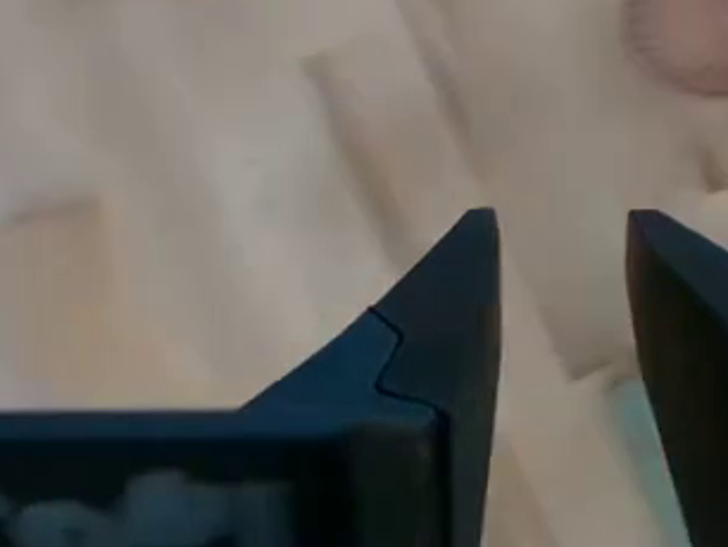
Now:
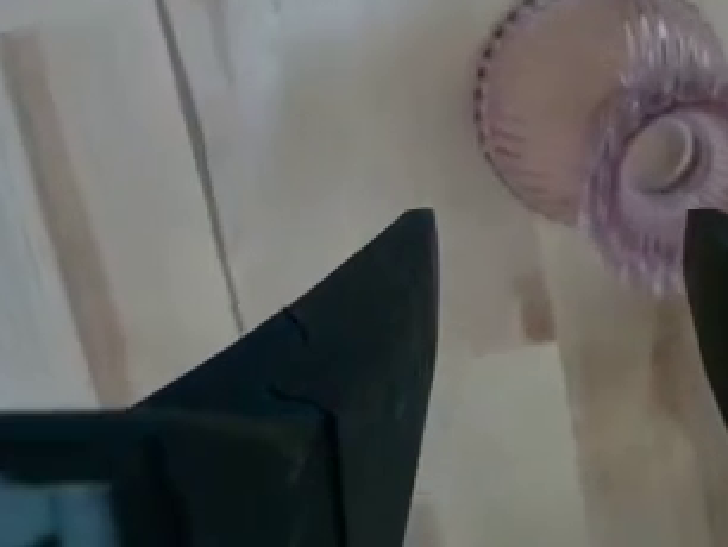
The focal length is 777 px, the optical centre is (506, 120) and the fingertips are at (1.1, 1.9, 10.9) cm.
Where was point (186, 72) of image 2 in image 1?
[435, 51]
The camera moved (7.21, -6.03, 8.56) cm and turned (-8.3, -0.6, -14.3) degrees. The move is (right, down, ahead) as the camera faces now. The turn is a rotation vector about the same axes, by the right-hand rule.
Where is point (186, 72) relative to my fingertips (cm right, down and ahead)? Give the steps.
Match in image 1: (435, 51)
Lens distortion: small
Without the rotation = (435, 51) rotated by (8.3, 0.6, 14.3) degrees = (475, -78)
Disparity in x = 475 - 186 = 289 px
Pixels from centre = 475 - 506 = -31 px
Depth = (focal length · move right - pixels from centre · move ahead) / disparity = (777 · 7.21 - (-31) · 8.56) / 289 = (5602.17 - (-265.36)) / 289 = 5867.53 / 289 = 20.3 cm
Right of the camera = (x - centre x) · depth / focal length = (186 - 506) · 20.3 / 777 = -8.4 cm
Down from the camera = (y - centre y) · depth / focal length = (72 - 120) · 20.3 / 777 = -1.3 cm
Offset = (right, down, depth) - fingertips = (-8.4, -1.3, 20.3) - (1.1, 1.9, 10.9) = (-9.5, -3.2, 9.4) cm
Between the fingers? no
